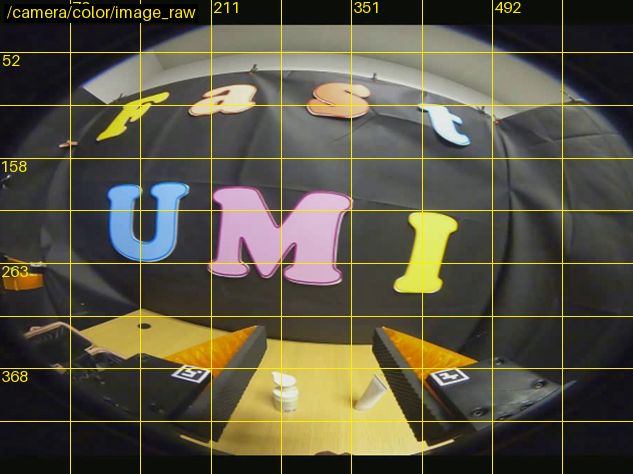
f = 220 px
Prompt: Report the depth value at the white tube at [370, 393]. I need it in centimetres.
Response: Roughly 30.3 cm

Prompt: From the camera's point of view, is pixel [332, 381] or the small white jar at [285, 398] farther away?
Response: Pixel [332, 381]

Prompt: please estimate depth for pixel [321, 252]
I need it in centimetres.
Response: Roughly 55.8 cm

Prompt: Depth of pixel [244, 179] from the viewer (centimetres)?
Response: Roughly 52.3 cm

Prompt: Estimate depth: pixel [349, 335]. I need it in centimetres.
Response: Roughly 61.4 cm

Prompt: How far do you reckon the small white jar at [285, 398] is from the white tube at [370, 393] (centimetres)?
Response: Roughly 17.9 cm

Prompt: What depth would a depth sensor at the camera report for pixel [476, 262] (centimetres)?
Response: Roughly 58.1 cm

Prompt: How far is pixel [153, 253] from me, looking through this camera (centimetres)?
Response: Roughly 52.7 cm

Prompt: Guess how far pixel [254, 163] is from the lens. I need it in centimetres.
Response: Roughly 52.0 cm

